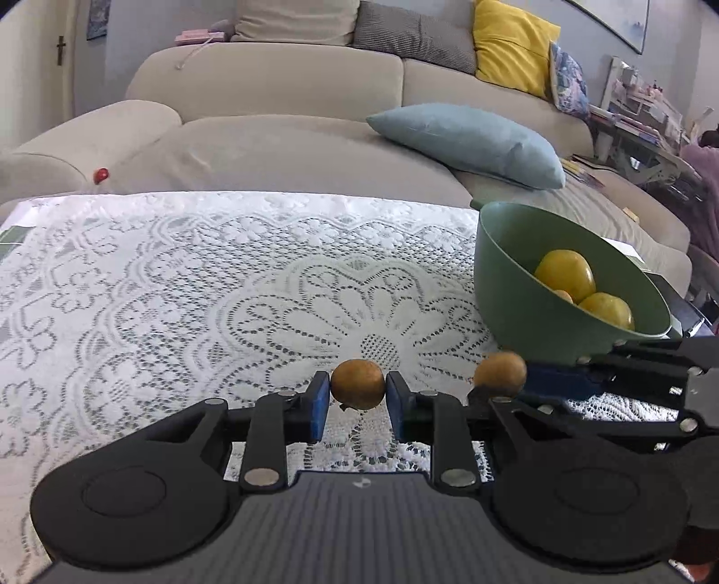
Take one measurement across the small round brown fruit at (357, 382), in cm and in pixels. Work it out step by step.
Physical size ≈ 2.3 cm
Edge pixels: (357, 359), (357, 409)
Size in pixels = 409 − 359 = 50 px
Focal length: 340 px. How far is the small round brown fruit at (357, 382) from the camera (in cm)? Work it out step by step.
Distance from the camera = focal length × physical size / size in pixels = 340 × 2.3 / 50 = 15.6 cm
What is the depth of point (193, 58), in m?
0.814
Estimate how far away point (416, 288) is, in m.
0.305
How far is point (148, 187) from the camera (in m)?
0.428
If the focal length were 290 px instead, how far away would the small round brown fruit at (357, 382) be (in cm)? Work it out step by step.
Distance from the camera = focal length × physical size / size in pixels = 290 × 2.3 / 50 = 13.3 cm
